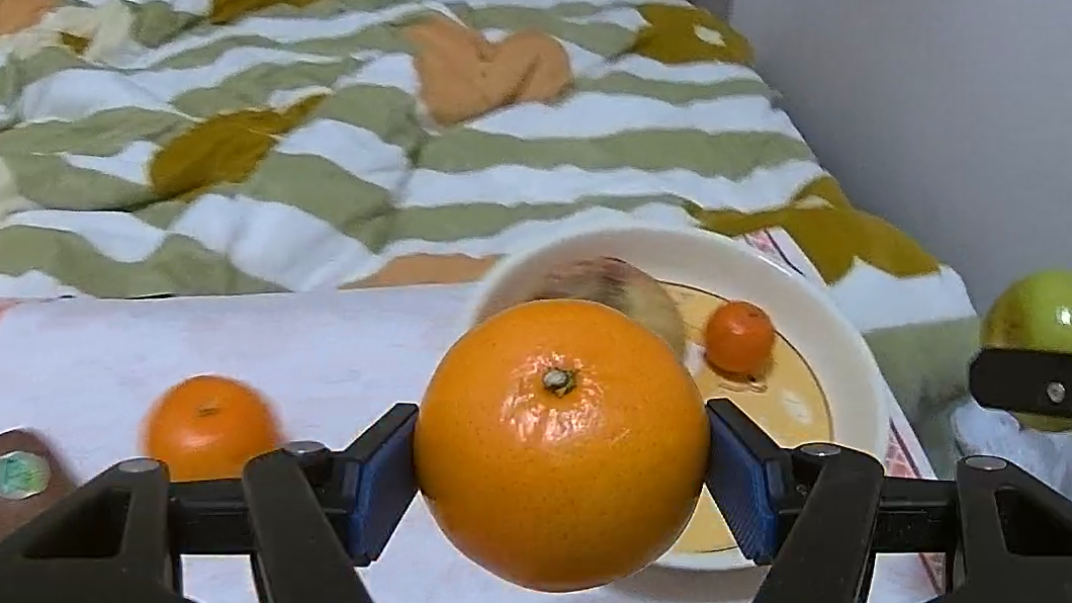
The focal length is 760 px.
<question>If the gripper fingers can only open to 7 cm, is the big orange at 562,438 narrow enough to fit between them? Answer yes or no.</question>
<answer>Yes</answer>
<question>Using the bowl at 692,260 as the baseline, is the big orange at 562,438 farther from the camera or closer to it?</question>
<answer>Closer</answer>
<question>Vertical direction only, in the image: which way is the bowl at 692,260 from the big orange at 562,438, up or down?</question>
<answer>Up</answer>
